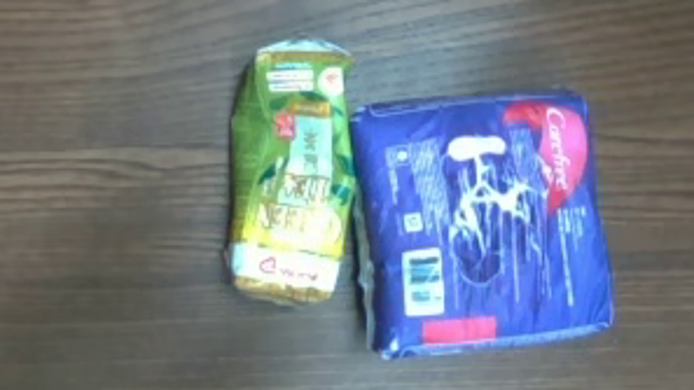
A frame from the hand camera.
Tell me the distance from the camera to the blue packet at pixel x=484, y=265.
Approx. 37.7 cm.
Does the blue packet at pixel x=484, y=265 measure wider than 7 cm across? Return a boolean.
True
